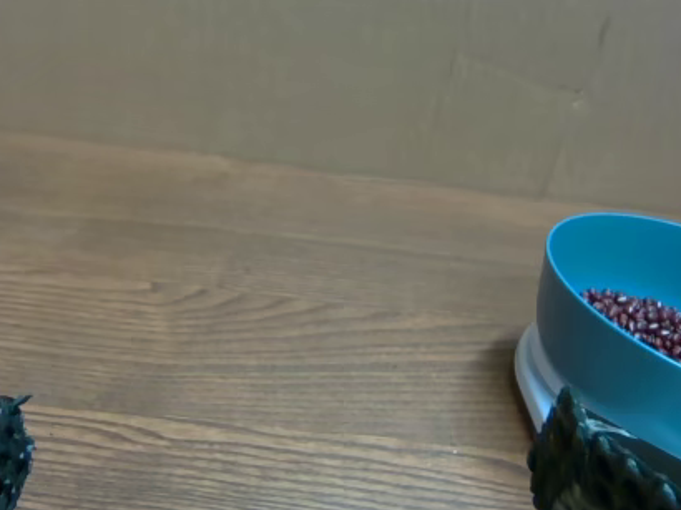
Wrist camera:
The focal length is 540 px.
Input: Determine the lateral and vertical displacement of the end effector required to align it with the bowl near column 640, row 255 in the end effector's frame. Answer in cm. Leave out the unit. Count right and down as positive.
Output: [+23.4, +9.6]
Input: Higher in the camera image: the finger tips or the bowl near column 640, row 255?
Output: the bowl near column 640, row 255
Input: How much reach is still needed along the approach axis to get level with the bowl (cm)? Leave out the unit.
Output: 24.7
